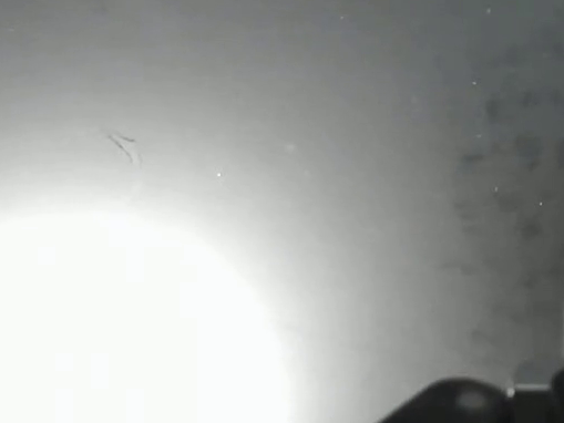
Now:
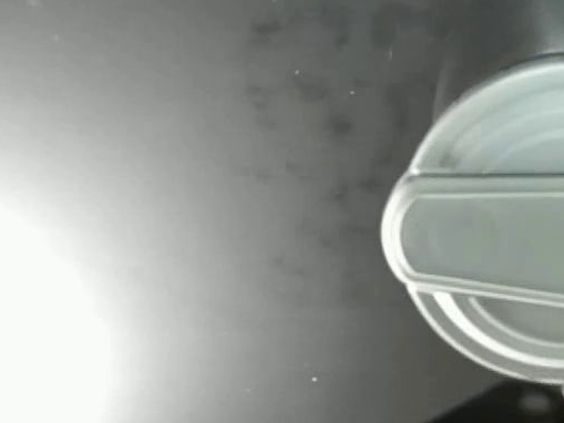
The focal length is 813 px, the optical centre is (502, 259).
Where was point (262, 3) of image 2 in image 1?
[469, 140]
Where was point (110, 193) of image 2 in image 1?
[344, 285]
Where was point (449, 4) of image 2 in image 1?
out of view
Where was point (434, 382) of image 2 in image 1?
out of view
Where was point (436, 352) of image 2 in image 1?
out of view
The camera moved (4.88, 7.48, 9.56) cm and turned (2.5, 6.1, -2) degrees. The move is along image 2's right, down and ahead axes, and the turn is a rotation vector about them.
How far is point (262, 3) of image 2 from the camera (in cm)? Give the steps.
Match in image 1: (469, 140)
Lens distortion: small
Without the rotation = (469, 140) rotated by (-2.5, -6.1, 2) degrees = (386, 172)
Shift in y = 172 - 3 = 169 px
Pixels from centre = 172 - 259 = -87 px
Depth = (focal length * move down - pixels from centre * move ahead) / shift = (813 * 7.48 - (-87) * 9.56) / 169 = (6081.24 - (-831.72)) / 169 = 6912.96 / 169 = 40.9 cm
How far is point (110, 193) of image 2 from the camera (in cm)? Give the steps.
Match in image 1: (344, 285)
Lens distortion: small
Without the rotation = (344, 285) rotated by (-2.5, -6.1, 2) degrees = (250, 315)
Shift in x = 250 - 110 = 140 px
Pixels from centre = 250 - 502 = -252 px
Depth = (focal length * move right - pixels from centre * move ahead) / shift = (813 * 4.88 - (-252) * 9.56) / 140 = (3967.44 - (-2409.12)) / 140 = 6376.56 / 140 = 45.5 cm
